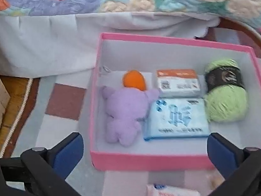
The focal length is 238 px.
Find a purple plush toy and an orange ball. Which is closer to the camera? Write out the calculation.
Purple plush toy: at (125, 116), depth ≈ 38.8 cm
Orange ball: at (133, 79), depth ≈ 42.8 cm
Depths: 38.8 < 42.8
Closer: purple plush toy
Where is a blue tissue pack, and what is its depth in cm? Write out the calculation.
Location: (175, 120)
Edge pixels: (174, 98), (176, 138)
Size in the image = √((176 − 174)² + (138 − 98)²) = 40 px
True size ≈ 7.4 cm
Distance = focal length × true size ÷ size in the image = 238 × 7.4 ÷ 40 = 44.0 cm
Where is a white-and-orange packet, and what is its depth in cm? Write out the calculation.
Location: (177, 84)
Edge pixels: (178, 69), (178, 97)
Size in the image = 97 − 69 = 28 px
True size ≈ 5.5 cm
Distance = focal length × true size ÷ size in the image = 238 × 5.5 ÷ 28 = 46.8 cm
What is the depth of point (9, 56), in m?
0.385
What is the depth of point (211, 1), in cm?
37.7
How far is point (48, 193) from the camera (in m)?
0.062
